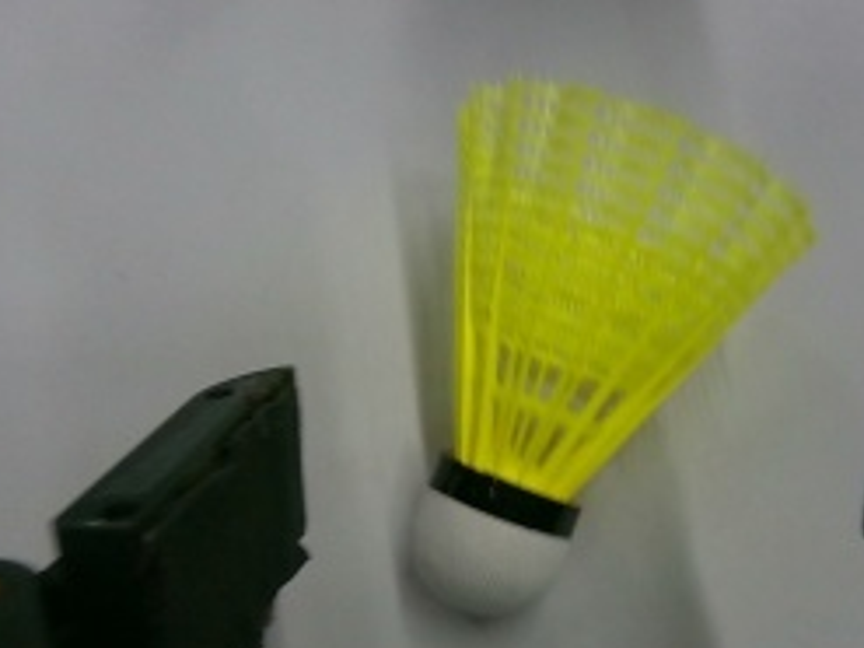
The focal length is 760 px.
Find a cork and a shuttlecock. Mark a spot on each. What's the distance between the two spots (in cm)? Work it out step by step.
Cork: pixel (487, 551), depth ≈ 12.1 cm
Shuttlecock: pixel (599, 320), depth ≈ 11.8 cm
Gap across the image ≈ 4.0 cm
Depth gap = 12.1 − 11.8 = 0.3 cm
Distance = √(gap across the image² + depth gap²) = √(4.0² + 0.3²) = 4.0 cm
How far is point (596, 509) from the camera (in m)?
0.148
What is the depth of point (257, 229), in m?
0.165
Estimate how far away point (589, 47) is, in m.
0.183
